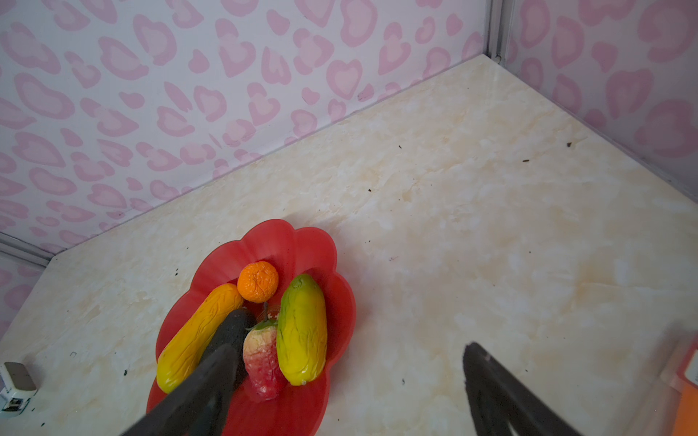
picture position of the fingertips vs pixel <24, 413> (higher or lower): higher
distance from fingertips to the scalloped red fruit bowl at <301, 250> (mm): 242
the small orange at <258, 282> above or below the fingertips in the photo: above
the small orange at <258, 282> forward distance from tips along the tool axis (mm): 184
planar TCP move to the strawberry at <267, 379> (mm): left by 79; down by 162
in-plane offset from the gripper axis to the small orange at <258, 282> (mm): left by 110; down by 121
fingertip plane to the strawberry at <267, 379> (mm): 93
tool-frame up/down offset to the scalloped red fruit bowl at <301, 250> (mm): down by 96
